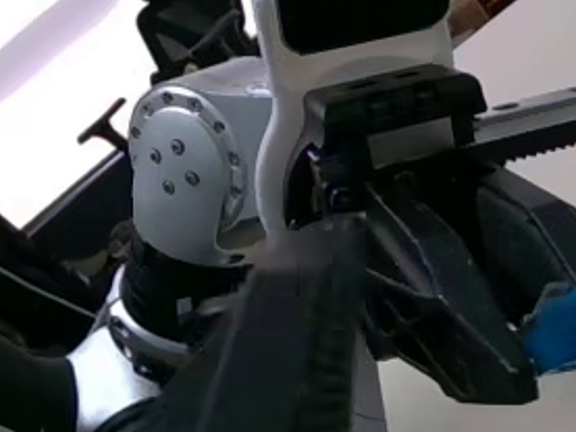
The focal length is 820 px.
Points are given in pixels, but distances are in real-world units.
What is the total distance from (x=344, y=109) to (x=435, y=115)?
0.019 metres

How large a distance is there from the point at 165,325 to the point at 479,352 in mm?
261

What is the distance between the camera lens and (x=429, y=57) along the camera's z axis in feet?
0.620

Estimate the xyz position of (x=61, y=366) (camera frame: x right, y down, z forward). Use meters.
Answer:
(-0.096, 0.065, 0.380)

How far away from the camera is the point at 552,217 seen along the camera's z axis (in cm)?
13.9

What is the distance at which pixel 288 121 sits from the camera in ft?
0.630

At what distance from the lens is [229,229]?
0.954 ft

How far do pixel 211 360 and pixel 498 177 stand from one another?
0.108 metres

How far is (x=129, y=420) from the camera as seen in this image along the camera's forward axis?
0.364m

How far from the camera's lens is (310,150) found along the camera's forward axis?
18.0cm

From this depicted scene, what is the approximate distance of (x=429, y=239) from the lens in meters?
0.139

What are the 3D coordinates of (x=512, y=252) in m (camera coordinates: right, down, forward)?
(0.042, 0.007, 0.151)

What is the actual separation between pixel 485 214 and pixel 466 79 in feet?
0.099

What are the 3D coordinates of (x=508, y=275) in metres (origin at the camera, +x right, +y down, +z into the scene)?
(0.042, 0.012, 0.154)

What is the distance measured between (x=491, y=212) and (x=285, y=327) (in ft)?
0.315

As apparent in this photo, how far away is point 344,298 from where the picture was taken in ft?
0.268

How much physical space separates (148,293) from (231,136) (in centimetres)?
10.4

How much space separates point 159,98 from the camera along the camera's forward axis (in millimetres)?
287
